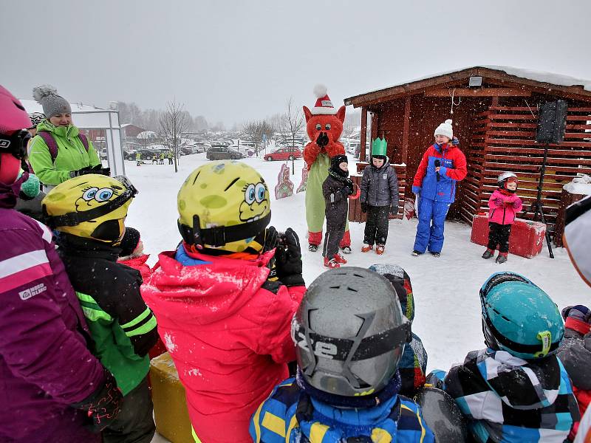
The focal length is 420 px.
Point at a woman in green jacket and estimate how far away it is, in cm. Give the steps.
Position in the image: (60, 142)
Edge pixels: (43, 85), (71, 177)
Size in pixels = √((71 - 43)² + (177 - 85)²) = 96 px
Actual size ≈ 62.7 cm
Distance from the camera = focal length · actual size / size in pixels = 420 · 62.7 / 96 = 274.3 cm
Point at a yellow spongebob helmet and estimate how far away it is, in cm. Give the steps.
Position in the image: (223, 205)
Edge pixels: (179, 225), (266, 187)
Size in pixels = √((266 - 179)² + (225 - 187)²) = 95 px
Actual size ≈ 26.7 cm
Distance from the camera = focal length · actual size / size in pixels = 420 · 26.7 / 95 = 118.0 cm
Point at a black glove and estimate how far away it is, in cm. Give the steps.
Position in the image: (102, 404)
Edge pixels: (91, 430), (114, 377)
Size in pixels = √((114 - 91)² + (430 - 377)²) = 58 px
Actual size ≈ 18.0 cm
Distance from the camera = focal length · actual size / size in pixels = 420 · 18.0 / 58 = 130.3 cm
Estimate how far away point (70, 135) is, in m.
2.798
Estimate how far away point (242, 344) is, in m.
1.158
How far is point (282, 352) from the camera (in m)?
1.166
